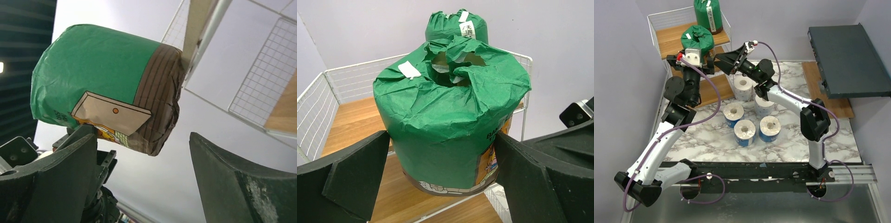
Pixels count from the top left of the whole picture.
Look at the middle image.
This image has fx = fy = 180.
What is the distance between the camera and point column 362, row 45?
About 53.9 cm from the camera.
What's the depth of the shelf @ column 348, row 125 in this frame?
The shelf @ column 348, row 125 sits about 28.3 cm away.
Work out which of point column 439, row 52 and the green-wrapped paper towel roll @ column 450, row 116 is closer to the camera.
Going with the green-wrapped paper towel roll @ column 450, row 116.
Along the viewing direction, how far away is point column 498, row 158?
I'd say 13.1 cm.
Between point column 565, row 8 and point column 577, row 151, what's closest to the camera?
Point column 577, row 151 is in front.
